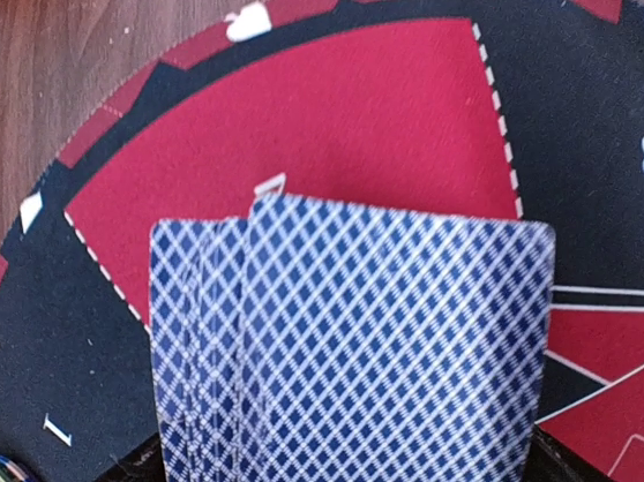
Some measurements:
camera depth of the point at (530,132): 9.5 cm
viewer distance to the point at (97,391): 10.2 cm
the point at (97,391) to the point at (530,132) straight line: 14.9 cm
real distance the point at (373,96) to the point at (142,265): 7.9 cm
Euclidean the point at (359,266)–the point at (612,439): 10.2 cm
viewer distance to the point at (612,439): 8.7 cm
nearest pick (the point at (373,96), the point at (359,266)): the point at (359,266)
depth of the point at (563,360): 9.1 cm
